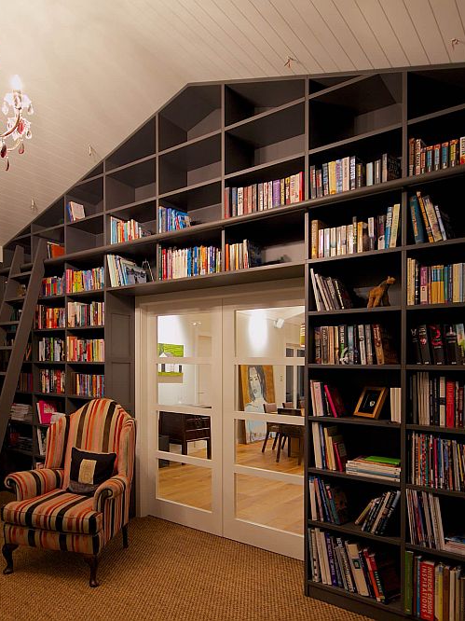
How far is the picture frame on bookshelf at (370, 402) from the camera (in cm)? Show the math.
Edge pixels: (376, 386), (365, 418)
Real size ≈ 20.6 cm
Size in pixels = sqrt((376 - 365)^2 + (418 - 386)^2) = 34 px
Focal length ≈ 470 px
Depth = focal length * real size / size in pixels = 470 * 20.6 / 34 = 284.8 cm
